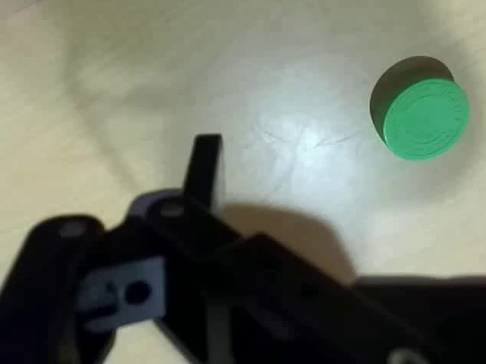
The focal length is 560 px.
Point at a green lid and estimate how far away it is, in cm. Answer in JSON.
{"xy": [421, 124], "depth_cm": 42.3}
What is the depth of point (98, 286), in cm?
10.8
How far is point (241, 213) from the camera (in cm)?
43.6
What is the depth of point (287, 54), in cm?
39.2
